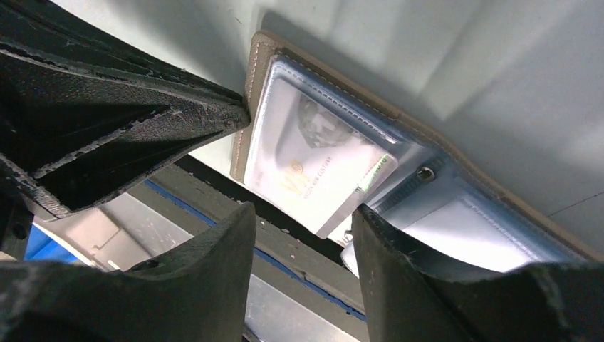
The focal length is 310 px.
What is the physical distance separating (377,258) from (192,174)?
0.539 ft

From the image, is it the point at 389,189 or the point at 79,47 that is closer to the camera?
the point at 79,47

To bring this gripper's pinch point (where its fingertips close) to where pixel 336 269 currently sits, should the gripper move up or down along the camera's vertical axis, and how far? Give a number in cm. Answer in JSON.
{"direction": "down", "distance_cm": 5.2}

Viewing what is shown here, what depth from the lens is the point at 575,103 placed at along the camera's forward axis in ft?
0.264

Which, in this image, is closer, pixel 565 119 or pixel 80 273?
pixel 80 273

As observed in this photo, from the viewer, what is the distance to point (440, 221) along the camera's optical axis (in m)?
0.116

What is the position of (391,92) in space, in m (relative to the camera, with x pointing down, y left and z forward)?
(-0.027, -0.030, 0.104)

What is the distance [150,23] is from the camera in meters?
0.136

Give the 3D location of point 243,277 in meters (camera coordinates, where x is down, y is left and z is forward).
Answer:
(0.041, 0.024, 0.118)

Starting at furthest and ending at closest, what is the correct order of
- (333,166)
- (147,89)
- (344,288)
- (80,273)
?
(344,288), (333,166), (147,89), (80,273)

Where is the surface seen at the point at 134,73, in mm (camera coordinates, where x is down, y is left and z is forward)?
(-34, 58, 103)

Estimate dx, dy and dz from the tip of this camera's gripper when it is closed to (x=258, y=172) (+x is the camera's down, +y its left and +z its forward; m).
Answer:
(-0.017, 0.023, 0.008)

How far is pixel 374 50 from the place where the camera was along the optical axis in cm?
9.7

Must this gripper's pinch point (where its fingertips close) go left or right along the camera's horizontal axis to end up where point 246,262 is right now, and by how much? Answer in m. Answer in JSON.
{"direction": "left", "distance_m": 0.023}

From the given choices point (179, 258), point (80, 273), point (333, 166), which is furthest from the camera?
point (333, 166)

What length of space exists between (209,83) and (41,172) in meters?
0.067

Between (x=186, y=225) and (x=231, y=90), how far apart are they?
0.206 m

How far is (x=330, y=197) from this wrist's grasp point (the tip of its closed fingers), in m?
0.016

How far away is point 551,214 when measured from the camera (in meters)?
0.107

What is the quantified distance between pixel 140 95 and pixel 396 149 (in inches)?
3.61

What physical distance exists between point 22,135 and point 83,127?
17 millimetres

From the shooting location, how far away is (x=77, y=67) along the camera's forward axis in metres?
0.088

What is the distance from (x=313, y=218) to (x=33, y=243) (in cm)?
58.8

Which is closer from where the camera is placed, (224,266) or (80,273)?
(80,273)

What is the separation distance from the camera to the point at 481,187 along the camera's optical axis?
104 mm

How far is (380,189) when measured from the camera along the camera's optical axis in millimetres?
124

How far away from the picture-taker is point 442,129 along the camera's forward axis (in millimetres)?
104
